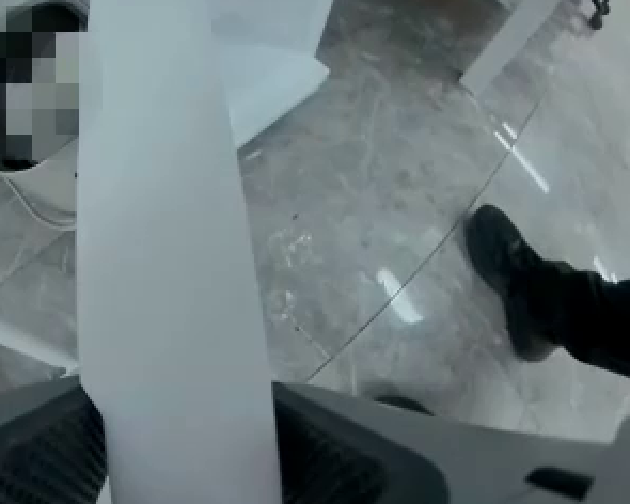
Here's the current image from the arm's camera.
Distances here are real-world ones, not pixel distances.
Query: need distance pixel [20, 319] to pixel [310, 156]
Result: 534 millimetres
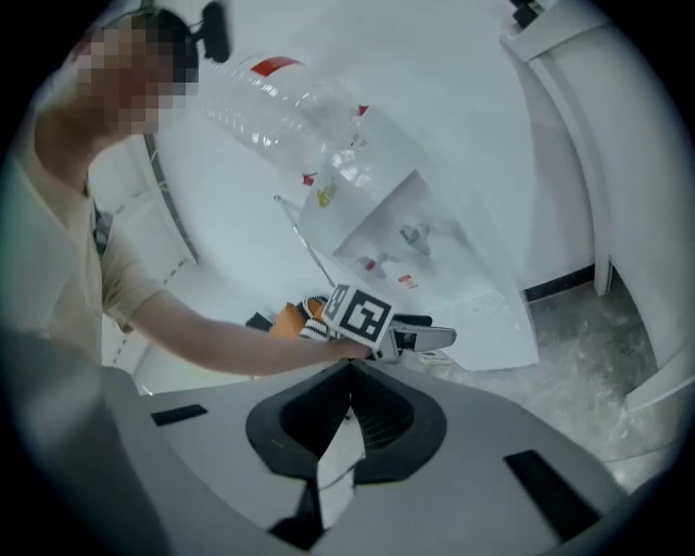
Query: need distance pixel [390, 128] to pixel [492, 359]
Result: 750 millimetres
